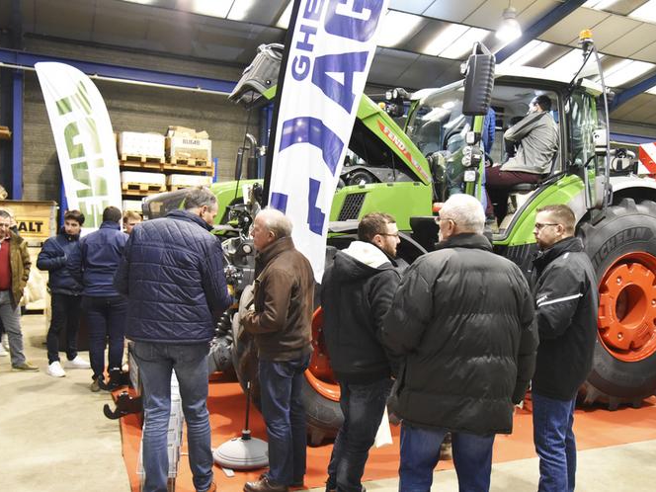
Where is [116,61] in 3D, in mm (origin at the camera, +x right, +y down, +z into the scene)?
(-4038, -3512, 11331)

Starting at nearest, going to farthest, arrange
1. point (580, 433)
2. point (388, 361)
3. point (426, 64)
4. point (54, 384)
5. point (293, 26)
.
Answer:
point (388, 361)
point (293, 26)
point (580, 433)
point (54, 384)
point (426, 64)

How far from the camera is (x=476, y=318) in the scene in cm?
224

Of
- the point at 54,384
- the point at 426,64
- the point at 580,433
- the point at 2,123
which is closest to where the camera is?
the point at 580,433

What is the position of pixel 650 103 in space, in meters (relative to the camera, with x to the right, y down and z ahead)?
(8.59, -3.80, 15.57)

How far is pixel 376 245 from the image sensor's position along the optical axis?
2.98 metres

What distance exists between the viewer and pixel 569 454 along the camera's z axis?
9.93ft

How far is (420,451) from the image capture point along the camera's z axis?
2.34 metres

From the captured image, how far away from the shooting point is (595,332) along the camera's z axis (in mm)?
2874

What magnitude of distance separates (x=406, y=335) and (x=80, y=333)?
17.1 feet

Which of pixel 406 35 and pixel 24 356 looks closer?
pixel 24 356

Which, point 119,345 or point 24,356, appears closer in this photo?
point 119,345

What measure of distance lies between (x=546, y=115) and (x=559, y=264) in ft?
7.77

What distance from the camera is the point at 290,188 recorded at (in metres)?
3.55

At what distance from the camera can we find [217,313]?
3100mm

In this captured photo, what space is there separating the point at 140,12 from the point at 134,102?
69.4 inches

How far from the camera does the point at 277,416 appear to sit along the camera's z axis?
3113 millimetres

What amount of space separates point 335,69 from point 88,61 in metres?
8.65

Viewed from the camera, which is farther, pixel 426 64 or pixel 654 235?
pixel 426 64

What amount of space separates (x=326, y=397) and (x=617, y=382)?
2541 millimetres

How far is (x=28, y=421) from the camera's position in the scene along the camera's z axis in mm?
4517

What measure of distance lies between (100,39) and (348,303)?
10.1m

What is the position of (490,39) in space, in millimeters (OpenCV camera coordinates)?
(3253, -4142, 11765)
